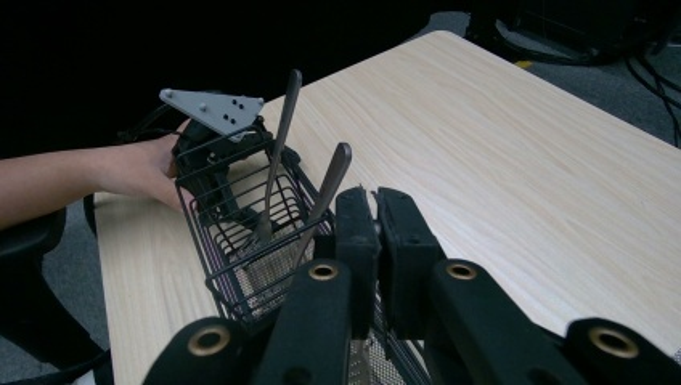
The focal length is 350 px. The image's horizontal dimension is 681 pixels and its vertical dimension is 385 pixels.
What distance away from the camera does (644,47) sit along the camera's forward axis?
137.8 cm

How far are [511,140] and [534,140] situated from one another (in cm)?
2.5

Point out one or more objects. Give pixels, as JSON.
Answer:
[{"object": "caddy", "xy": [233, 265]}]

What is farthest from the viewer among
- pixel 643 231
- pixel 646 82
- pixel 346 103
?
pixel 646 82

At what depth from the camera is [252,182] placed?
0.43m

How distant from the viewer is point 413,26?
139.0cm

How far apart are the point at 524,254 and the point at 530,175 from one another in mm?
102

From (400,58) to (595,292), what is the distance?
415 mm

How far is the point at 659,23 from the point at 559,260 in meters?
1.59

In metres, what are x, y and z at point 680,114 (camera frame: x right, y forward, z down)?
(1.203, 1.229, -0.274)

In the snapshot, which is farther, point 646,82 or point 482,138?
point 646,82

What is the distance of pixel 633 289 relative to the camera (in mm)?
291

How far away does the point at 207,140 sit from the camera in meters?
0.33

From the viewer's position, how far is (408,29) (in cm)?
138.5

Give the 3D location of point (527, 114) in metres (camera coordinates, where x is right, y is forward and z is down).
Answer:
(0.238, 0.440, -0.098)

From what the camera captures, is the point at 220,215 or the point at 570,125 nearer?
the point at 220,215

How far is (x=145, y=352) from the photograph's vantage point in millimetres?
309

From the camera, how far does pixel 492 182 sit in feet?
1.25
